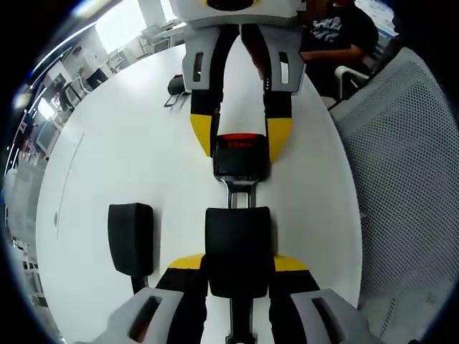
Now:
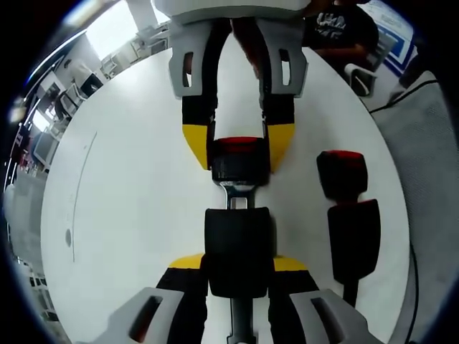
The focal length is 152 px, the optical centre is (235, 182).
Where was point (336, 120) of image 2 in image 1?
hidden
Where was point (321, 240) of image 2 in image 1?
hidden
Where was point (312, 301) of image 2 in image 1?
on the gripper
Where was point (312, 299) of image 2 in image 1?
on the gripper
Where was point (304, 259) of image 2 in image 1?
hidden
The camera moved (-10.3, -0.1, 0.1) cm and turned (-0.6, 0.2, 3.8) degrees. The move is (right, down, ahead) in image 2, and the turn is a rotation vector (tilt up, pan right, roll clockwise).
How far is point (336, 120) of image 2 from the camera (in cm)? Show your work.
In image 1: hidden, so can't triangulate
Estimated depth ≈ 17.1 cm
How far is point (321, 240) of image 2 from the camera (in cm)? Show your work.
In image 1: hidden, so can't triangulate
Estimated depth ≈ 12.5 cm
